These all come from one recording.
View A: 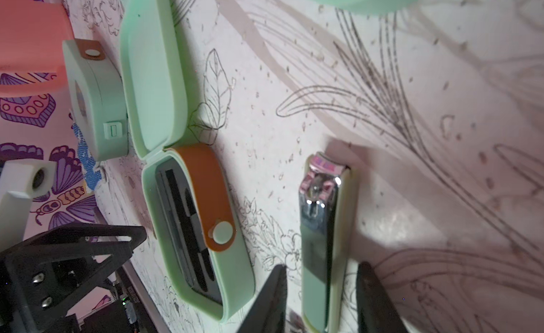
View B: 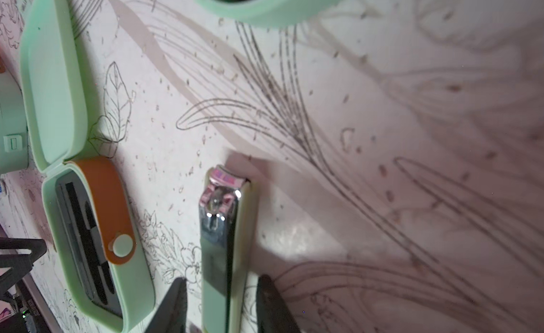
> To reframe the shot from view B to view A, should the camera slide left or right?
Left
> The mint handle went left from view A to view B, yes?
Yes
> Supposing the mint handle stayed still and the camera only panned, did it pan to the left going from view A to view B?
No
